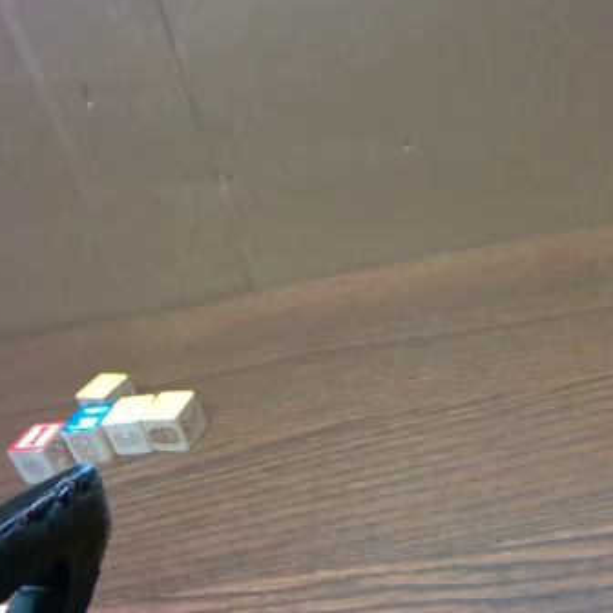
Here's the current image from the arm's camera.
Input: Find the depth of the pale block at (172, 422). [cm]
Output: about 40.9 cm
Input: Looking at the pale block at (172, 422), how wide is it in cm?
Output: about 4.2 cm
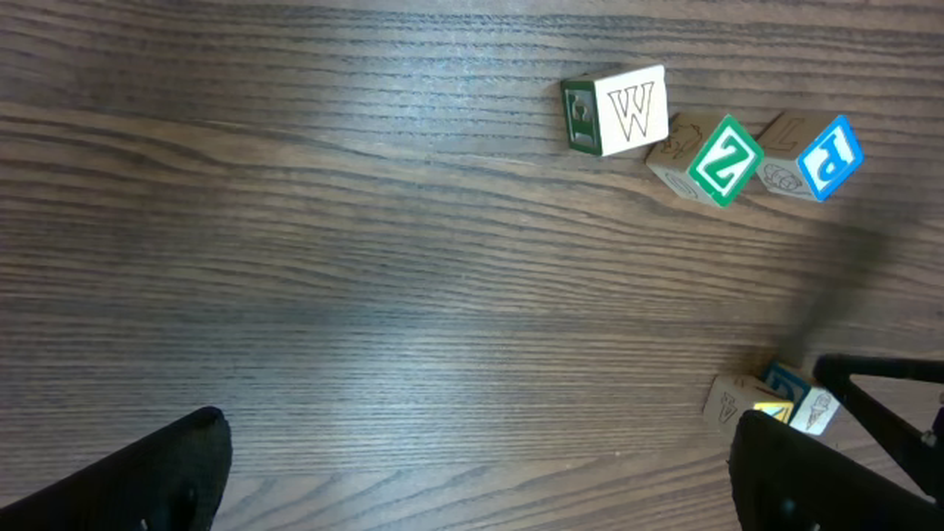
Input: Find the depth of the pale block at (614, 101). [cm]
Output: about 18.3 cm
